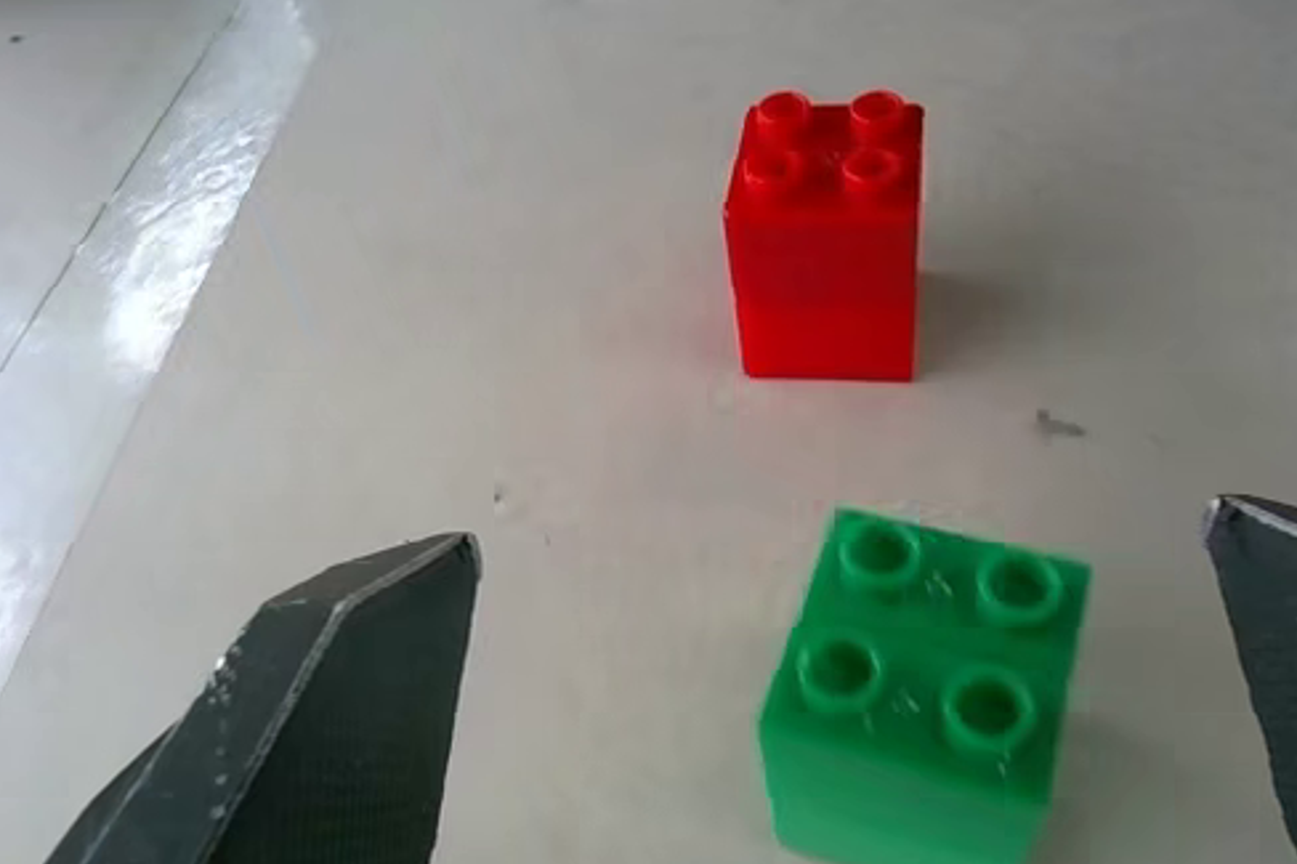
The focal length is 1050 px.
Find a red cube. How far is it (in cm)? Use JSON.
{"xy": [830, 235], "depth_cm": 16.5}
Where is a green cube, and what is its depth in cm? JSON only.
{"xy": [923, 708], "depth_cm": 11.4}
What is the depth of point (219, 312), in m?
0.218
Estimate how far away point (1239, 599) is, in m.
0.098
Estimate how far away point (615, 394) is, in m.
0.194
